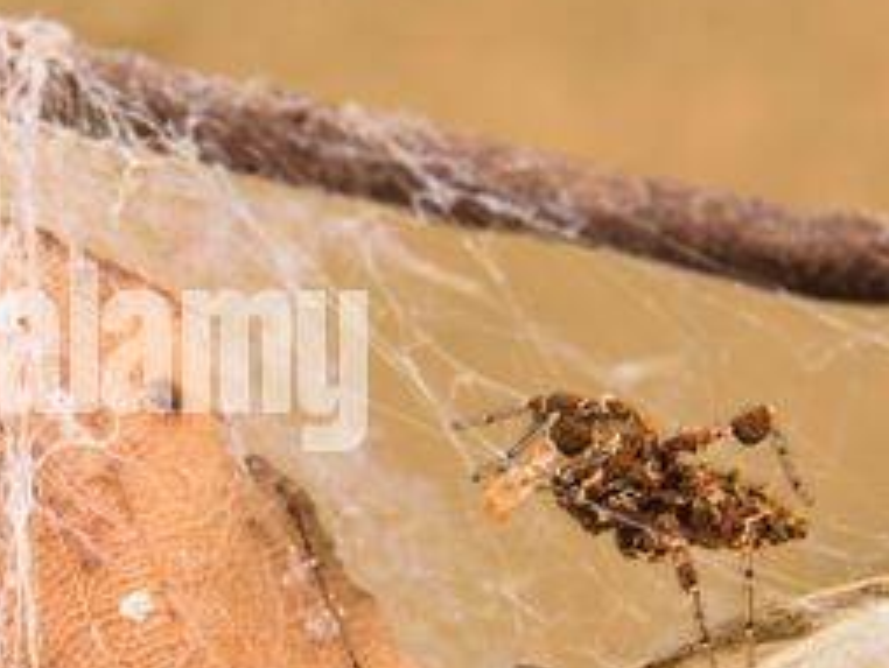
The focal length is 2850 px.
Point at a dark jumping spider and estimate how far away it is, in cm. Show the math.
Pixel: (645, 484)
Endpoints: (456, 424), (803, 536)
Size in the image = √((803 − 456)² + (536 − 424)²) = 365 px
Real size ≈ 1.0 cm
Distance from the camera = focal length × real size ÷ size in the image = 2850 × 1.0 ÷ 365 = 7.8 cm
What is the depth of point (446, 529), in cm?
8.2
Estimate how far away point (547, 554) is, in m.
0.081
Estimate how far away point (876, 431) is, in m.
0.087
